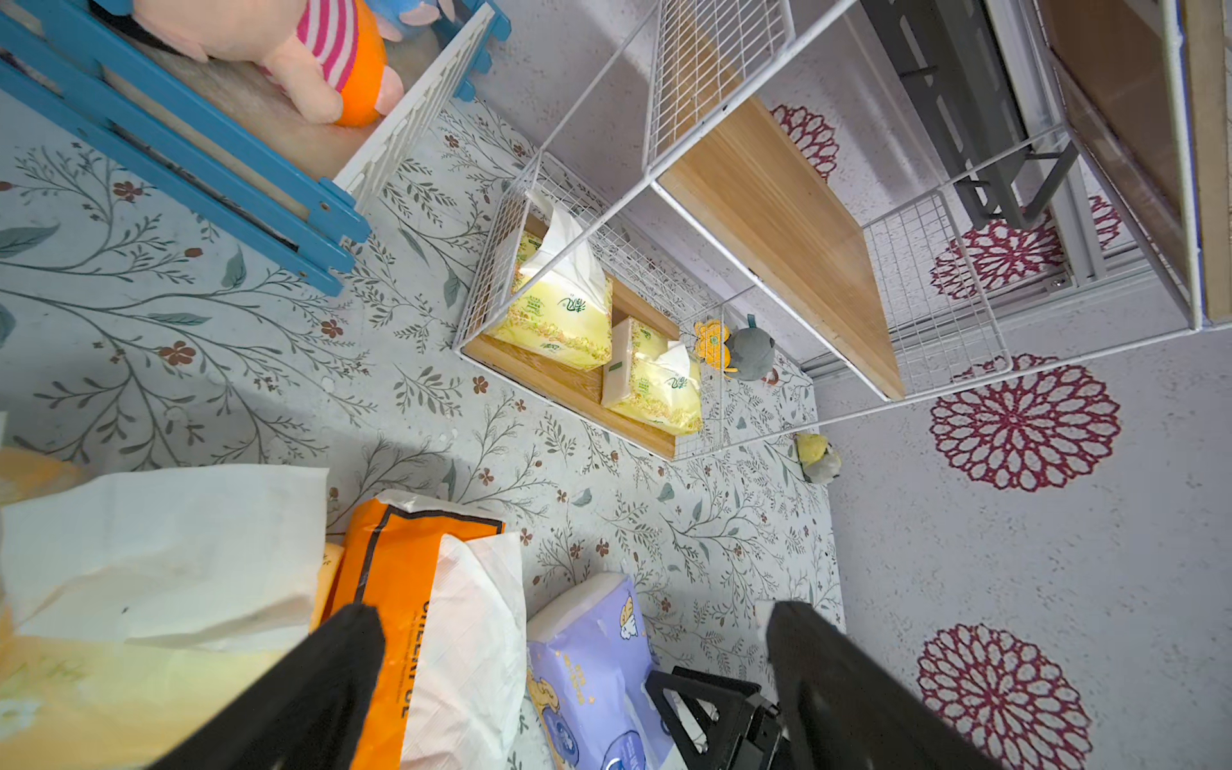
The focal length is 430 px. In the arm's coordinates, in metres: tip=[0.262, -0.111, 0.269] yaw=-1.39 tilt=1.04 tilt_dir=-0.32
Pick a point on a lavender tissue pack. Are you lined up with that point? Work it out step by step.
Lavender tissue pack: at (588, 643)
Where the gripper would land if lowered vertically: (333, 591)
Offset right in the image ~ 0.162 m
Offset up in the image ~ -0.036 m
Image right, in the arm's axes = (cos(yaw), sin(yaw)) = (cos(-1.39), sin(-1.39)) = (0.180, -0.984)
Image up, in the arm's axes = (-sin(yaw), cos(yaw)) = (0.984, 0.180)
Move = offset right * image right + offset up * image up = 0.162 * (0.180, -0.984) + (-0.036) * (0.984, 0.180) = (-0.006, -0.166) m
Goal = tip + move = (0.262, -0.111) + (-0.006, -0.166) = (0.256, -0.277) m
Distance to move = sqrt((-0.006)**2 + (-0.166)**2) = 0.166 m
Lined up (within 0.02 m)? 0.166 >= 0.02, so no
